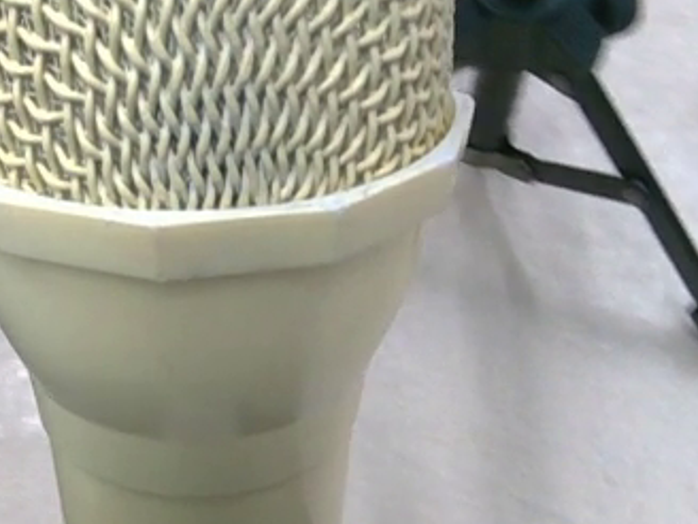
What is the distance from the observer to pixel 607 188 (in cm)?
25.9

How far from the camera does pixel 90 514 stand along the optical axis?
0.088 meters

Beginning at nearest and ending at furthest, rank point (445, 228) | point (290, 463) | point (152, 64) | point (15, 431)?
point (152, 64)
point (290, 463)
point (15, 431)
point (445, 228)

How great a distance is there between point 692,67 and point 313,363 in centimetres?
28.1

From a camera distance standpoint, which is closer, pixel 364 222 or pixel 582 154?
pixel 364 222

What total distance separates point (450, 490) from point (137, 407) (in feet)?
0.694

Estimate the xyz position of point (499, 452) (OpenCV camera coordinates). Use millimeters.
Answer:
(43, 56, 278)

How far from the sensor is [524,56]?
0.231 metres

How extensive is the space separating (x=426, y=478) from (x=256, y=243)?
0.221 m

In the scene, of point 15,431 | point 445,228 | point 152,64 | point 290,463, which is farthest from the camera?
point 445,228

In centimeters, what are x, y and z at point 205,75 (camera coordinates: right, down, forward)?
(-1.0, -1.3, 6.4)

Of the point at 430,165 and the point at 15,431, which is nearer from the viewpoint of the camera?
the point at 430,165

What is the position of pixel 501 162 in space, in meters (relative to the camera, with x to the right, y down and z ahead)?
(0.044, -0.029, 0.287)

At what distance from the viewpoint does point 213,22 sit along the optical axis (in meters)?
0.064

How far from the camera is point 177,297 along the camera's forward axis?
0.067 m

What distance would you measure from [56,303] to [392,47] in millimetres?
32

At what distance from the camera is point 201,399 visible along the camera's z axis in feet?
0.243

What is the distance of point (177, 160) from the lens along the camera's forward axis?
0.064m

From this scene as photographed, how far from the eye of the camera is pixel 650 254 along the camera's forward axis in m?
0.300

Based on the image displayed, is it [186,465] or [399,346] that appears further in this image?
[399,346]

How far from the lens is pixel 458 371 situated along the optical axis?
0.941 feet

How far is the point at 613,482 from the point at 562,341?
4.4 cm

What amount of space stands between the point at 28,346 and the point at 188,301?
17 millimetres
